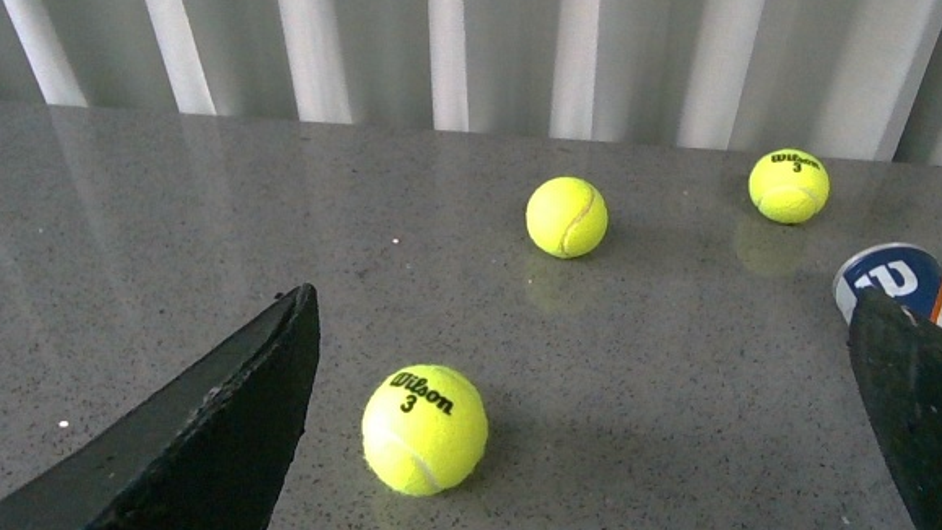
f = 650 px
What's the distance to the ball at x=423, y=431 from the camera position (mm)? About 327 mm from the camera.
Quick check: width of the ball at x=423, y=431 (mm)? About 67 mm across.
